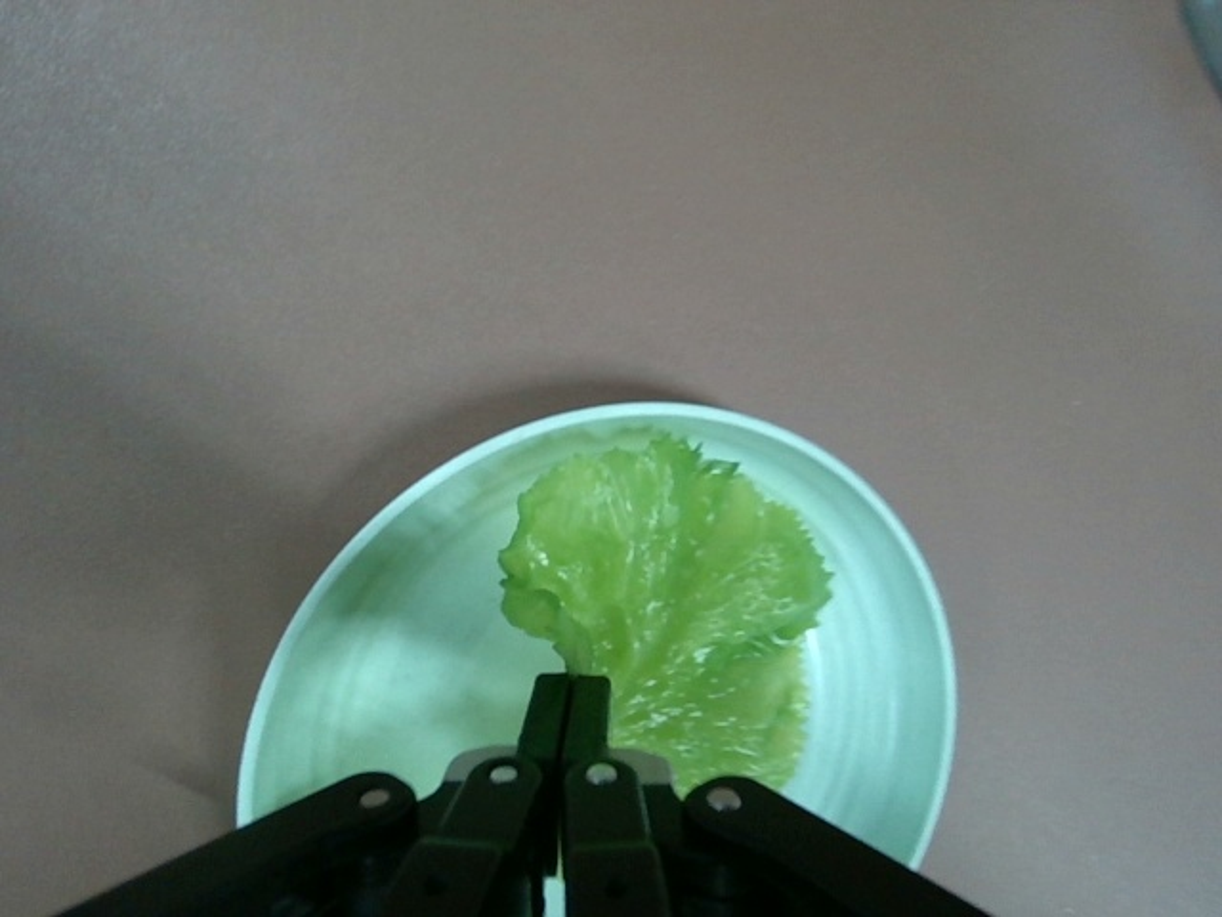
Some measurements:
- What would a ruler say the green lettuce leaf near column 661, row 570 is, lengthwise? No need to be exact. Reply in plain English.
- Around 3 in, longest side.
